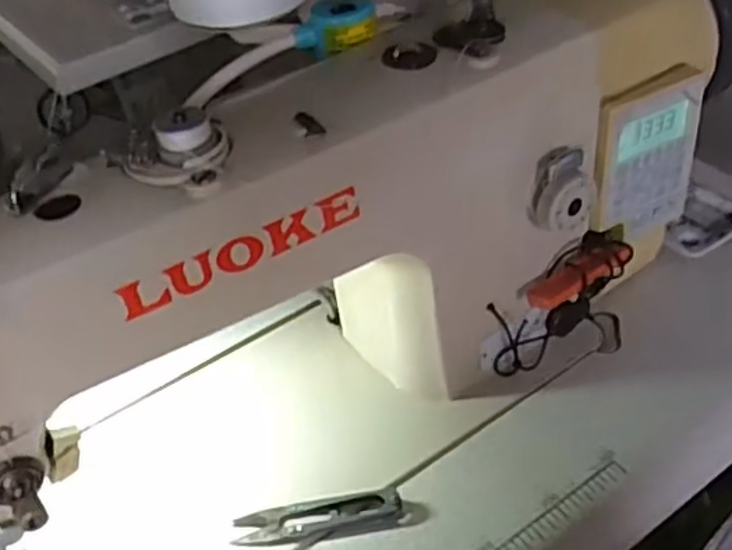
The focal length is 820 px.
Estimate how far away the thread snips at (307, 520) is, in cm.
49.3
